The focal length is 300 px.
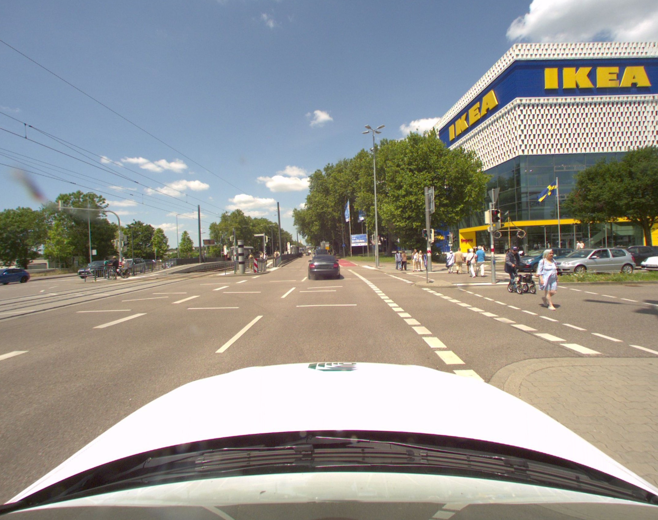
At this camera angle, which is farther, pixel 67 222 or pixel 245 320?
pixel 67 222

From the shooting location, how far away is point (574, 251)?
1623 centimetres

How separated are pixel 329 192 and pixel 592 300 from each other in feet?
184

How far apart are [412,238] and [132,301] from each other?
34.5 m

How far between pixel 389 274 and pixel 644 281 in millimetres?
11342

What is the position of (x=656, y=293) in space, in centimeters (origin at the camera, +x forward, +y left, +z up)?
(956, -1050, -106)

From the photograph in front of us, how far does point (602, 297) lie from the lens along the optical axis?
8881 mm

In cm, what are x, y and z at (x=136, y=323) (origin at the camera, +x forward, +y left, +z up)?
(659, 426, -139)

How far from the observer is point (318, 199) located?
184 ft

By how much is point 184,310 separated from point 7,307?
23.4 feet

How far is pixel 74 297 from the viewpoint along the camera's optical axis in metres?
12.1

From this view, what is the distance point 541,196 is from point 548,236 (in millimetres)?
5221

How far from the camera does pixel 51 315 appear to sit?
7.72 metres

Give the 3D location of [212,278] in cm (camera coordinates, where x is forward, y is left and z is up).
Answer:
(1964, 772, -118)

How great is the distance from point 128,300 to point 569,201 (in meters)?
42.3

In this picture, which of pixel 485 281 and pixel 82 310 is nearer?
pixel 82 310

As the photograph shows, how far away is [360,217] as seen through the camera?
181 feet

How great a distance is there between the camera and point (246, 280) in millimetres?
16994

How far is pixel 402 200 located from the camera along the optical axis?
38150 mm

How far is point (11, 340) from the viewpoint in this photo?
5.42 metres

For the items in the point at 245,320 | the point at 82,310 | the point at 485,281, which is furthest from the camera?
the point at 485,281

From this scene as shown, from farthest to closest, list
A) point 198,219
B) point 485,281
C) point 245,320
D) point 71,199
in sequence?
point 71,199, point 198,219, point 485,281, point 245,320

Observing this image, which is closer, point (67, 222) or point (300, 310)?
point (300, 310)
